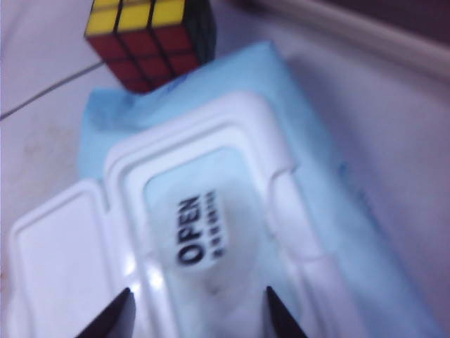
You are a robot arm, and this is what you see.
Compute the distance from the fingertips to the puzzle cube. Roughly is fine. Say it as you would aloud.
thirteen centimetres
